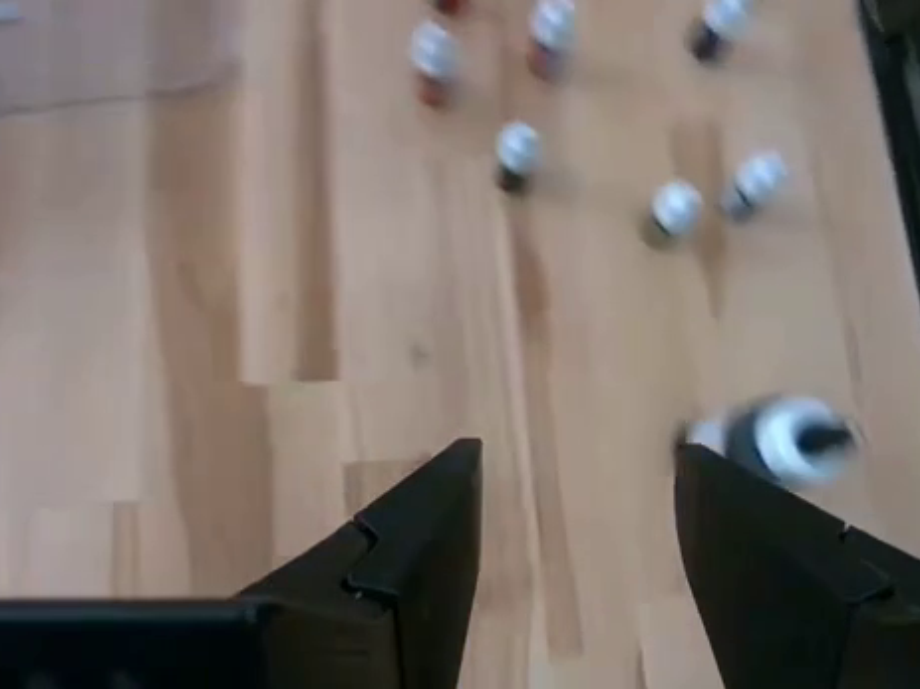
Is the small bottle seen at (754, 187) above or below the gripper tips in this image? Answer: Above.
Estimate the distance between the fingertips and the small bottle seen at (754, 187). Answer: ~0.253 metres.
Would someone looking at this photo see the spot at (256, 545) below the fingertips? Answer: Yes.
